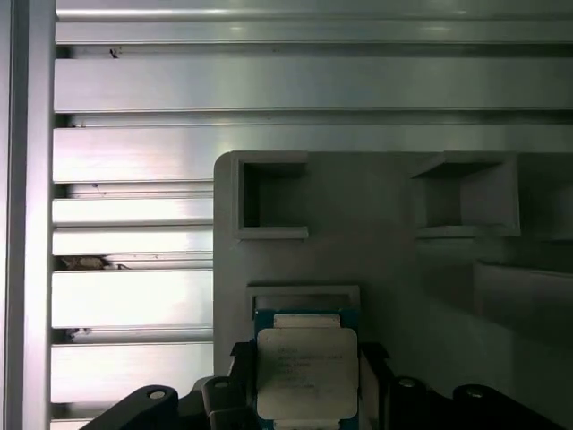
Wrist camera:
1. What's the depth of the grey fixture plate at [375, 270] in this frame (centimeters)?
Its depth is about 19.0 cm.
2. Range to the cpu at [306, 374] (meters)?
Somewhere near 0.144 m.
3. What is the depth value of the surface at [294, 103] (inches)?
Roughly 7.9 in from the viewpoint.
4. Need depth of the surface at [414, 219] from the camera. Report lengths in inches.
Depth: 7.6 in.
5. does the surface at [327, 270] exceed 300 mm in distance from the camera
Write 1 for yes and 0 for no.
0
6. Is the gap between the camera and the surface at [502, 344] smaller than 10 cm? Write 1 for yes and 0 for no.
0
